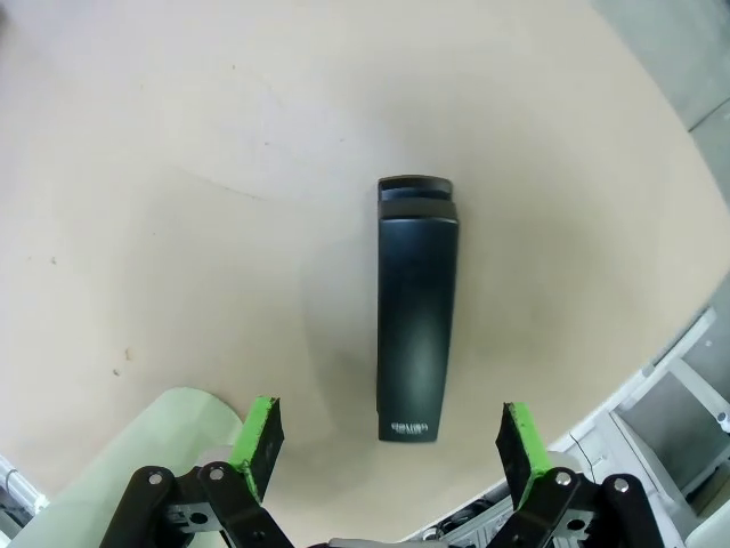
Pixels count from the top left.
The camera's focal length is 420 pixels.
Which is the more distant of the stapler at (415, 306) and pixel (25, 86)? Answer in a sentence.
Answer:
It would be pixel (25, 86).
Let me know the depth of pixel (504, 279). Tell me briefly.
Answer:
About 7.0 inches.
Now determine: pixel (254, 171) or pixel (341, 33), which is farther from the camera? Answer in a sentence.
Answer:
That's pixel (254, 171).
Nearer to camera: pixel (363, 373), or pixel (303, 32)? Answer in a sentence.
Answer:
I'd say pixel (303, 32).
